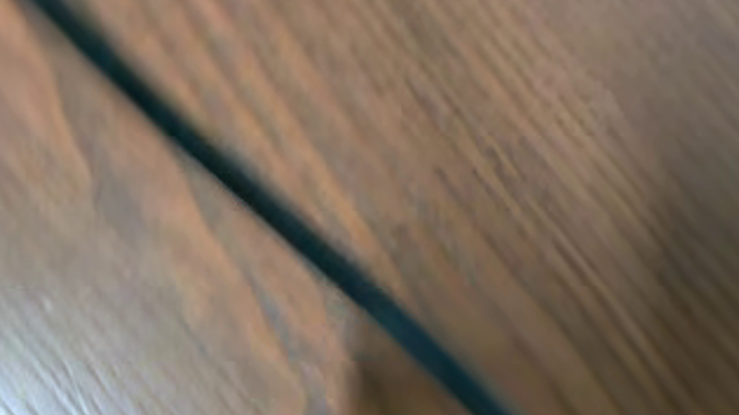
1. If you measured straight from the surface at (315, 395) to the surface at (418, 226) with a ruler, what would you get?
The distance is about 2.1 in.
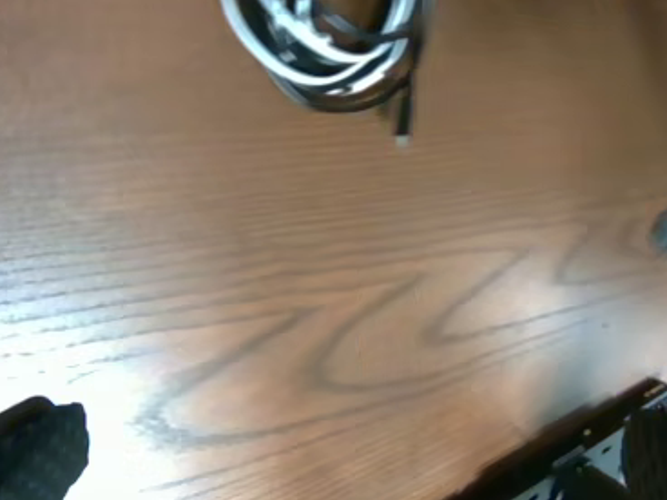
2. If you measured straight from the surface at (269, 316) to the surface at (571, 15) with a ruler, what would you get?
The distance is about 11.4 in.
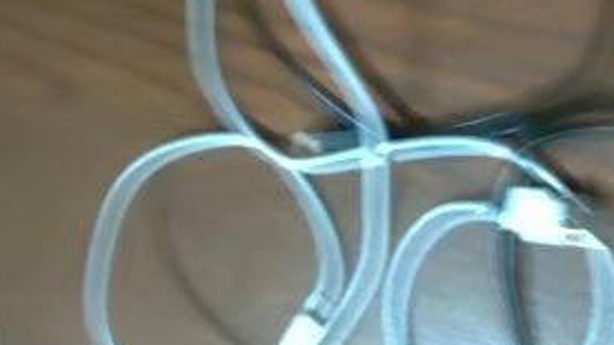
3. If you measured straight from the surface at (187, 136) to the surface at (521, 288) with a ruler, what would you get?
The distance is about 5.6 in.
